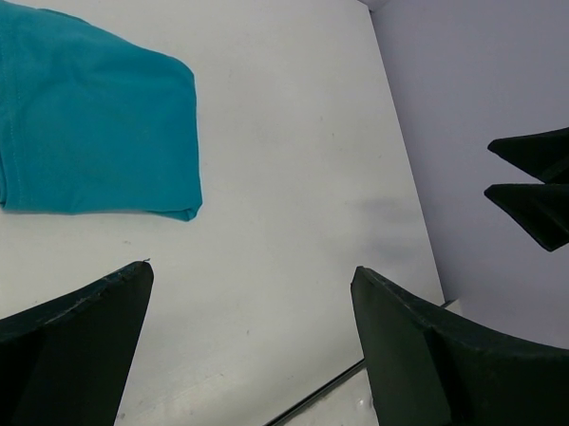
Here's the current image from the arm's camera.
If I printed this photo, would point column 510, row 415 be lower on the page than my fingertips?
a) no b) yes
b
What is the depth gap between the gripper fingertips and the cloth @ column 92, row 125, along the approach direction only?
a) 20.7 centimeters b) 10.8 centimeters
a
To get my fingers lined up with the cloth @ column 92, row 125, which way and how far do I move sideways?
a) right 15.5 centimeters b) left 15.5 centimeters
b
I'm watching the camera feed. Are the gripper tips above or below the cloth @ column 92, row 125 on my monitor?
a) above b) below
b
